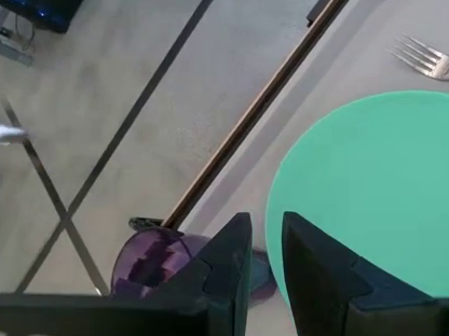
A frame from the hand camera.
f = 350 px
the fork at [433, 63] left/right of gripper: right
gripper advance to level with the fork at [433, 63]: 10 in
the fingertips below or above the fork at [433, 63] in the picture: below
